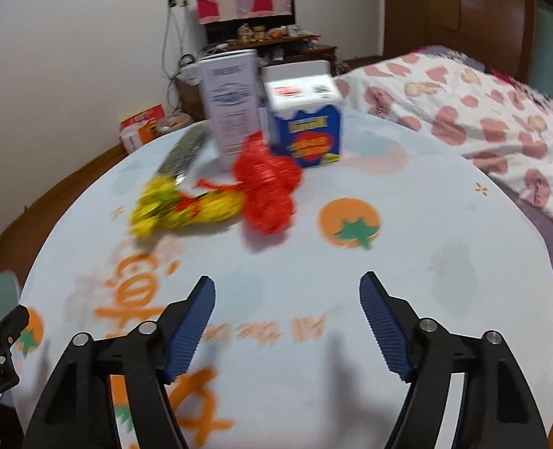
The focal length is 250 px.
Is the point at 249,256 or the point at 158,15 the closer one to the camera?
the point at 249,256

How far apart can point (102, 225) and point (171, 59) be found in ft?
6.296

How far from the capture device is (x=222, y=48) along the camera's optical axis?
1.454m

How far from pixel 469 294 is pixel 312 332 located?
0.127 metres

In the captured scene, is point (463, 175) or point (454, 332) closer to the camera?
point (454, 332)

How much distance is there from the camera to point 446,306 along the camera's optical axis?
0.146 metres

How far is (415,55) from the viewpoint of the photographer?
0.829 metres

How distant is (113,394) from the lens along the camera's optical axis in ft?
0.406

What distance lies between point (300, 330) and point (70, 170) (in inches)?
85.32

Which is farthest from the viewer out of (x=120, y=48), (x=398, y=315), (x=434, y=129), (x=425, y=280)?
(x=120, y=48)

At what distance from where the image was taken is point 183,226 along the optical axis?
0.232m

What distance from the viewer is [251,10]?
1493 millimetres

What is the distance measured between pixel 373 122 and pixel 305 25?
8.657ft

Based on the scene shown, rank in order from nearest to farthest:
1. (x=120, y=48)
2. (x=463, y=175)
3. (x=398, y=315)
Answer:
(x=398, y=315) < (x=463, y=175) < (x=120, y=48)

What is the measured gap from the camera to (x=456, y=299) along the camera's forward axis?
147 mm

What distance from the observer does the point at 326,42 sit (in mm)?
2378

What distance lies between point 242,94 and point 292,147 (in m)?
0.076

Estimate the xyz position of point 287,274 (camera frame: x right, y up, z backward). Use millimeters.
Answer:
(8, -38, -188)

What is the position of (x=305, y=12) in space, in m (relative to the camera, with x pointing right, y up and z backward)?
(0.291, 2.245, -1.937)

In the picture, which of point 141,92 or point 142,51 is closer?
point 142,51

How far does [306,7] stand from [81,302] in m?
2.964

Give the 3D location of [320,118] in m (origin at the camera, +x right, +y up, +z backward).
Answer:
(0.045, 0.108, -0.238)

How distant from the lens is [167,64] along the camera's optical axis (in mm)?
1531
